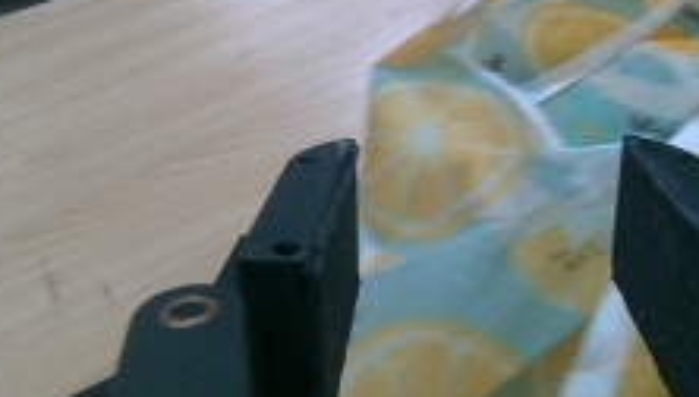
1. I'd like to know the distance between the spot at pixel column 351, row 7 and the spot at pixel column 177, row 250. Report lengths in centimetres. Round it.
23 cm
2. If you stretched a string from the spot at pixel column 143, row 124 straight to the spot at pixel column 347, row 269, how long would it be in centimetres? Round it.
34 cm
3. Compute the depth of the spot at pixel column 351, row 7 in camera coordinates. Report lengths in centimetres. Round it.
48 cm
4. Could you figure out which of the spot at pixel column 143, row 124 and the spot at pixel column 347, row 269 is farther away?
The spot at pixel column 143, row 124
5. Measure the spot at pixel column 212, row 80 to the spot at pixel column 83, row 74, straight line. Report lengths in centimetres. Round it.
9 cm
